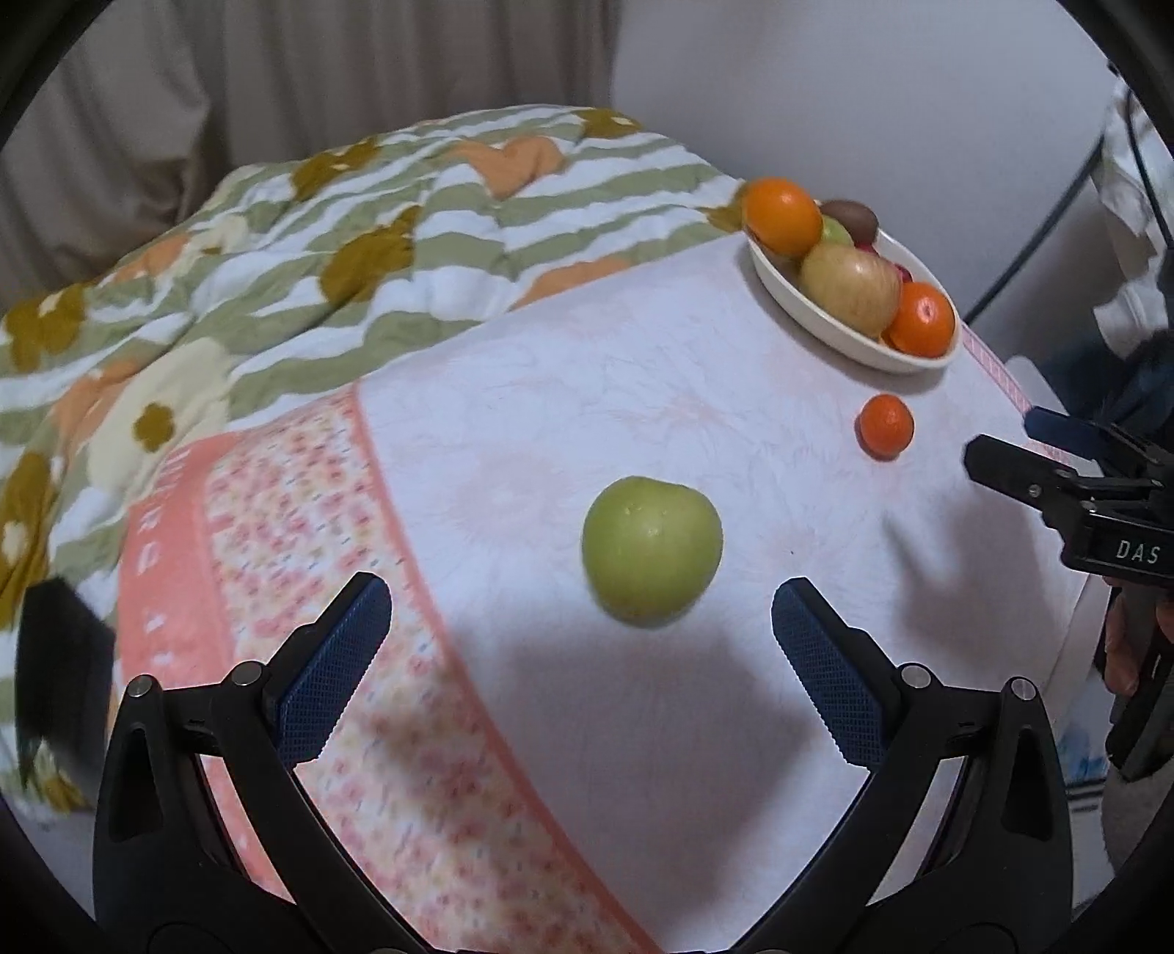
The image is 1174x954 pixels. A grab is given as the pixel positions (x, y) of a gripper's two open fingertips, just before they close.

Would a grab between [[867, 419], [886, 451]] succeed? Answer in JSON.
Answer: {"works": false, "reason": "too_narrow"}

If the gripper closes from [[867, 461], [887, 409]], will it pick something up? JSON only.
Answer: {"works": true}

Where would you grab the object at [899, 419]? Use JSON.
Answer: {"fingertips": [[856, 398], [897, 473]]}

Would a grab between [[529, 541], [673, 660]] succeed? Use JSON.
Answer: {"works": false, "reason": "slips"}

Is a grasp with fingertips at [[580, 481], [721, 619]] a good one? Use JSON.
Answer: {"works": true}

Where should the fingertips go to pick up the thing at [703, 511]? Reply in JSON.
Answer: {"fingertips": [[563, 509], [721, 609]]}

